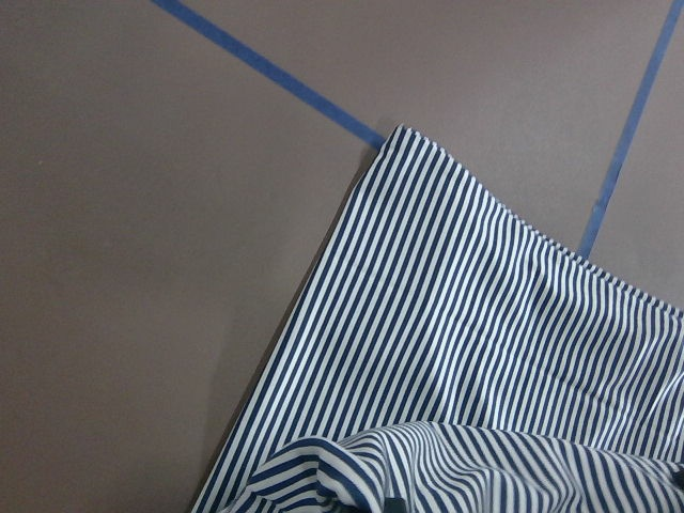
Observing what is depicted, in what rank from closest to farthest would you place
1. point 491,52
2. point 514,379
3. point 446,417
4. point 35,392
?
point 35,392 → point 446,417 → point 514,379 → point 491,52

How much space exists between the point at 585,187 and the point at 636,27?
0.494ft

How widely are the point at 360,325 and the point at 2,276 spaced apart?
0.19 m

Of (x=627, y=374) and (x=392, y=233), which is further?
(x=627, y=374)

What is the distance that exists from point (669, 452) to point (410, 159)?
0.26 m

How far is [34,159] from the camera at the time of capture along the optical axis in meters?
0.26

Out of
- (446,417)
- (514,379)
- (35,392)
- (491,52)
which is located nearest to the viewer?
(35,392)

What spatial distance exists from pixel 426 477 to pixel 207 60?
25.9 centimetres

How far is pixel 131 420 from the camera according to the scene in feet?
0.84

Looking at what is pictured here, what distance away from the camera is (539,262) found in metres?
0.33

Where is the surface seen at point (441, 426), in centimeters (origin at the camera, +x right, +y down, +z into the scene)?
(5.3, 8.9, 26.5)

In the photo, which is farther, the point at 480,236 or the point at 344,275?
the point at 480,236

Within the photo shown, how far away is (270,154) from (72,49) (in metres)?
0.12

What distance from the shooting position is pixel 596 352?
32.8 centimetres

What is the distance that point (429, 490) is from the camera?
225 mm

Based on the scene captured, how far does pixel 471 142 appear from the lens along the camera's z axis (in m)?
0.33

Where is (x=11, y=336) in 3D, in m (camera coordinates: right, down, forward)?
(-0.166, 0.039, 0.248)

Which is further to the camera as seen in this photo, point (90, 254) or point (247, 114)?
point (247, 114)

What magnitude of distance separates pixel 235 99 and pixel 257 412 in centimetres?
18.1

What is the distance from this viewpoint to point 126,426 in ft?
0.84

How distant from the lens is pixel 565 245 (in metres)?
0.34

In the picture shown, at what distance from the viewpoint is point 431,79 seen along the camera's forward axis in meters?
0.33

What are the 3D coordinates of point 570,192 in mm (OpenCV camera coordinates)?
(159, -46, 347)
